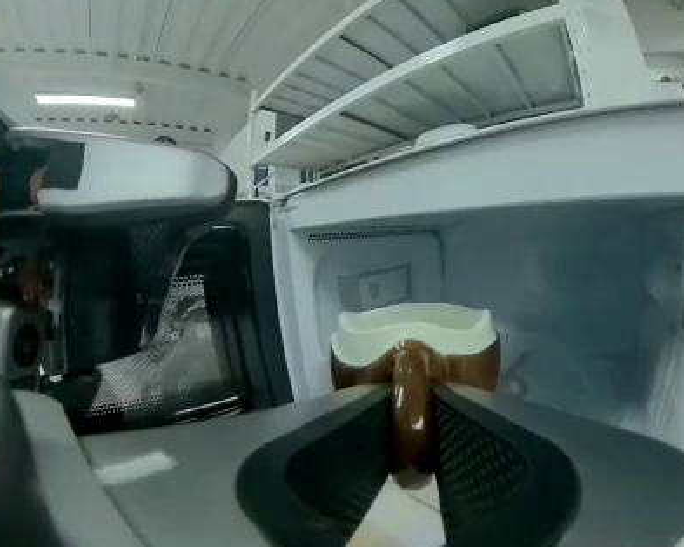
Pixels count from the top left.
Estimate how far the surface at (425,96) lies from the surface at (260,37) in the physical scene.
230.5cm.

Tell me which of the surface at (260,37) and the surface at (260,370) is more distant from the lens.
The surface at (260,37).

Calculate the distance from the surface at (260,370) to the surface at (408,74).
90.8cm.

